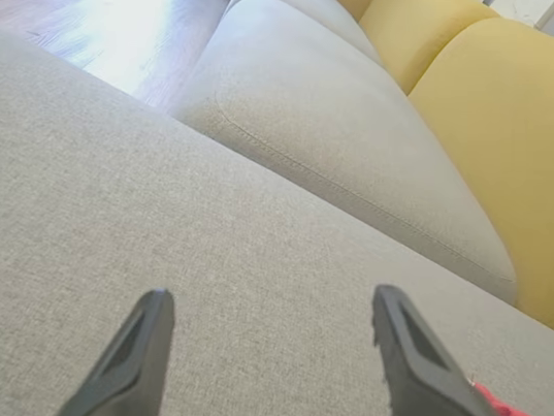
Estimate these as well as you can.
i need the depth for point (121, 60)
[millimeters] 1517 mm
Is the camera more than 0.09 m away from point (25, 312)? Yes
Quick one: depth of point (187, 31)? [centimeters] 213.3 cm
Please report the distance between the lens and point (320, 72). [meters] 0.956 m
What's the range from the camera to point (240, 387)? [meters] 0.224 m
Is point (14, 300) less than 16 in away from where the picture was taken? Yes
